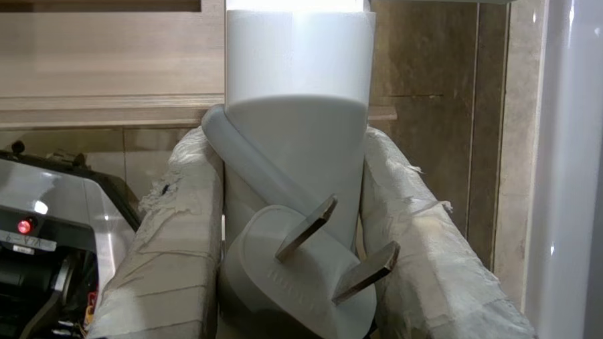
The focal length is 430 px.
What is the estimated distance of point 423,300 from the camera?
86 millimetres

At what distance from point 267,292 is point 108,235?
80.8 cm

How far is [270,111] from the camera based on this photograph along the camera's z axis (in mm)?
109

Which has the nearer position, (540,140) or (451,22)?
(540,140)

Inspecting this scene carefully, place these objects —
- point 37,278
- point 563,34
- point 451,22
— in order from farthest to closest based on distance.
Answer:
point 37,278 → point 451,22 → point 563,34

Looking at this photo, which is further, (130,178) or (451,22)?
(130,178)

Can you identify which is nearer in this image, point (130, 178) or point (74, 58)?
point (74, 58)

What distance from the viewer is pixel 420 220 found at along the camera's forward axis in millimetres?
105

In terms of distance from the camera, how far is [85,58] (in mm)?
715

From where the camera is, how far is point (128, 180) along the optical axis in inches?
39.38

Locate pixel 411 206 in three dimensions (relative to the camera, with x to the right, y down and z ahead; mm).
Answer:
(26, 9, 110)

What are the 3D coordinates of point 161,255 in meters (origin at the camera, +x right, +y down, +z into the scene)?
(-0.029, 0.018, 0.086)

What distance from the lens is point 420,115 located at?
73.1 centimetres

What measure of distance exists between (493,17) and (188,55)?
479 mm

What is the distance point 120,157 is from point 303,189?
38.55 inches

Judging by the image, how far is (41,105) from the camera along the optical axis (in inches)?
27.92

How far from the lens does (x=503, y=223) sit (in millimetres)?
548

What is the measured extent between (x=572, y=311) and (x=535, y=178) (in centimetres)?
16.5

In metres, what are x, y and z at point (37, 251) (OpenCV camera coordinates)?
(-0.518, 0.162, 0.789)

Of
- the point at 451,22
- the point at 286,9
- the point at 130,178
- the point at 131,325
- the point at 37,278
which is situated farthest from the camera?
the point at 130,178

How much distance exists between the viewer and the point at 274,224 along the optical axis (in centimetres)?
9.9

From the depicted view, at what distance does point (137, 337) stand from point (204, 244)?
2.5 centimetres

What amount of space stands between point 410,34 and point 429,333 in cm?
73.9
